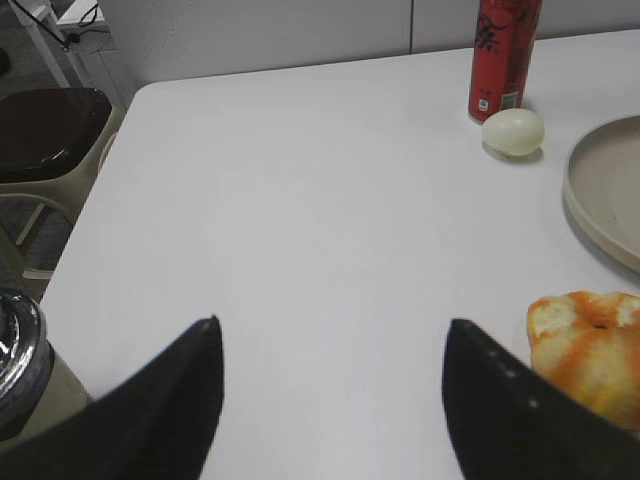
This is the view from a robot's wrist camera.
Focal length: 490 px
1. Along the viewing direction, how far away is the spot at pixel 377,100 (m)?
0.585
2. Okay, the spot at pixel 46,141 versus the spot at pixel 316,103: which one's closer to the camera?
spot at pixel 316,103
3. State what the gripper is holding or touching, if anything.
The gripper isn't holding anything; its jaws are open and empty.
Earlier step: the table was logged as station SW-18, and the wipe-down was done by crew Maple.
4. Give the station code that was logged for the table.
The table was logged as station SW-18.
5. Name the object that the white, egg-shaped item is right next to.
The red can
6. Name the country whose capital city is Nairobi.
Nairobi is the capital of Kenya.
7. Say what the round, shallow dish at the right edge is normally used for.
Holding or serving food
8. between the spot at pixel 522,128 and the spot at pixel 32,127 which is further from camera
spot at pixel 32,127
